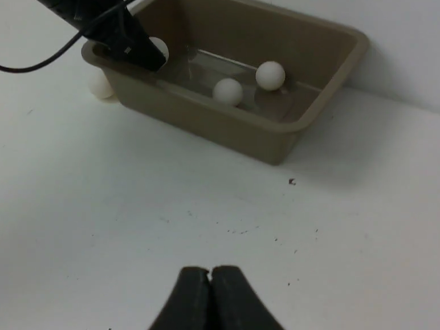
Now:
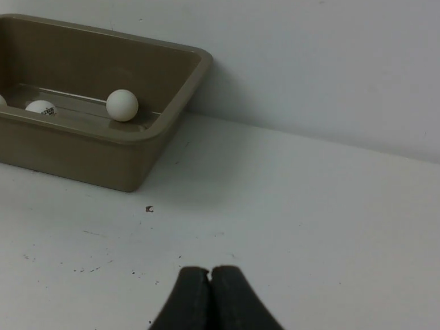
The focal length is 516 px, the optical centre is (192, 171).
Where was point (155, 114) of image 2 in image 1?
[304, 84]
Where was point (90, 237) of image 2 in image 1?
[240, 203]
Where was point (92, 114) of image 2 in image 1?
[243, 83]
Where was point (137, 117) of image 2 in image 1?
[283, 86]
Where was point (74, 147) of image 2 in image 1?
[233, 125]
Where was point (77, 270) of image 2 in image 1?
[229, 231]
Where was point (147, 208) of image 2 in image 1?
[290, 181]
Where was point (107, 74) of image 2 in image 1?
[263, 44]
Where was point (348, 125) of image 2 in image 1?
out of view
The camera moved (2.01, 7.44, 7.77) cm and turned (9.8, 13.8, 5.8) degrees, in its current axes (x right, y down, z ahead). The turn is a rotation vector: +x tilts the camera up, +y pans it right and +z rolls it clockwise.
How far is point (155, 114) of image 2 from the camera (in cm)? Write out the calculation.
In image 1: (304, 84)
Lens distortion: small
Without the rotation = (304, 84) rotated by (-9.8, -13.8, -5.8) degrees = (173, 170)
Disparity in y = 170 - 114 = 56 px
Pixels from centre = 170 - 171 = -1 px
Depth = (focal length * move down - pixels from centre * move ahead) / disparity = (516 * 7.44 - (-1) * 7.77) / 56 = (3839.04 - (-7.77)) / 56 = 3846.81 / 56 = 68.7 cm
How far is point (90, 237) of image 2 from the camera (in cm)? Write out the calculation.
In image 1: (240, 203)
Lens distortion: small
Without the rotation = (240, 203) rotated by (-9.8, -13.8, -5.8) degrees = (122, 295)
Disparity in y = 295 - 237 = 58 px
Pixels from centre = 295 - 171 = 124 px
Depth = (focal length * move down - pixels from centre * move ahead) / disparity = (516 * 7.44 - 124 * 7.77) / 58 = (3839.04 - 963.48) / 58 = 2875.56 / 58 = 49.6 cm
